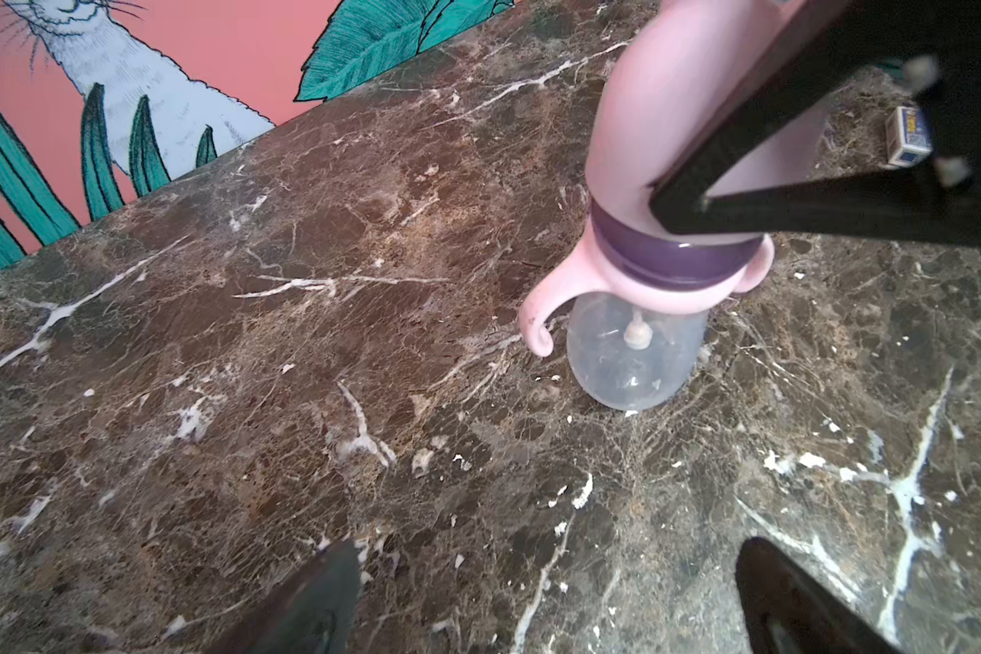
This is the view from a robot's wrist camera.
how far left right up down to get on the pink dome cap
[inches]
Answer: right 1.2, then up 3.6
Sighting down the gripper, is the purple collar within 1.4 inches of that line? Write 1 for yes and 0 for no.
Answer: 0
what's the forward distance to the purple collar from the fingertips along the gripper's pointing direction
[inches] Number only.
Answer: 2.6
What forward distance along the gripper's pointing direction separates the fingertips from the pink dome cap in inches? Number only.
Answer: 2.5
